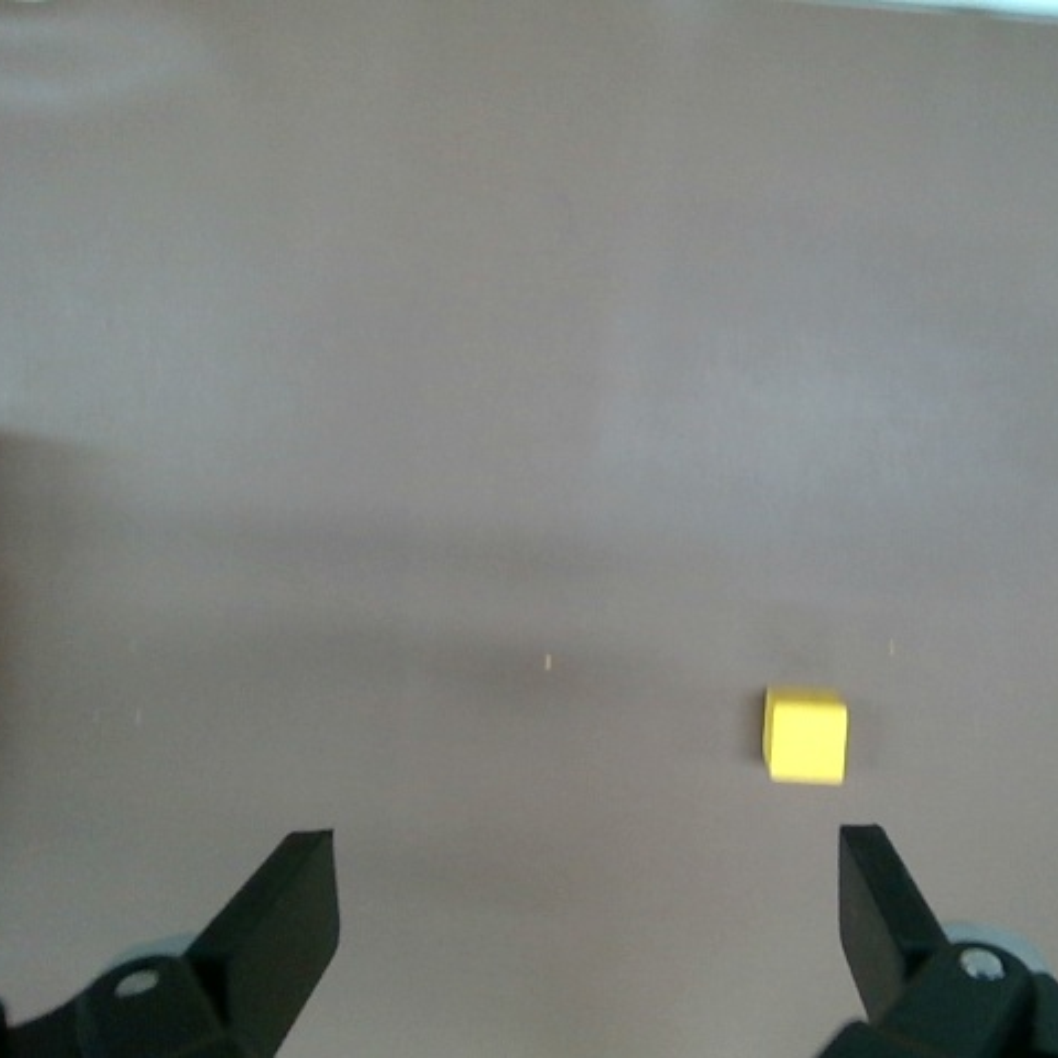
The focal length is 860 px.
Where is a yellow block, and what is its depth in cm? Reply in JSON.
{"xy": [807, 717], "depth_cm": 56.9}
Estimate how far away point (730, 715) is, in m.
0.620
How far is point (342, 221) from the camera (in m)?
0.606
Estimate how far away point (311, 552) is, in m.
0.625
